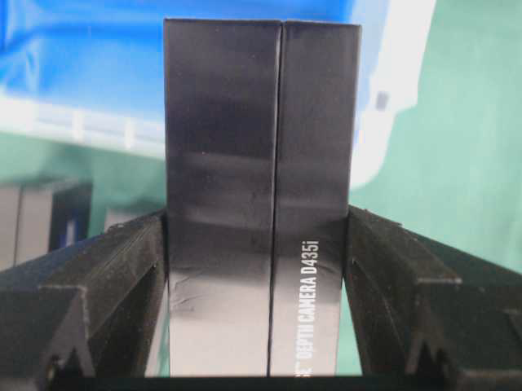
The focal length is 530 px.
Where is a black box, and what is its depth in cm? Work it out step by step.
Pixel: (222, 63)
Edge pixels: (167, 197), (272, 197)
Size in the image = 272 − 167 = 105 px
True size ≈ 2.7 cm
Distance = focal length × true size / size in the image = 530 × 2.7 / 105 = 13.6 cm
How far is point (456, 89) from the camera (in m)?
0.452
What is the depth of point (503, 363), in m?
0.078
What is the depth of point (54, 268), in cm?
10.3
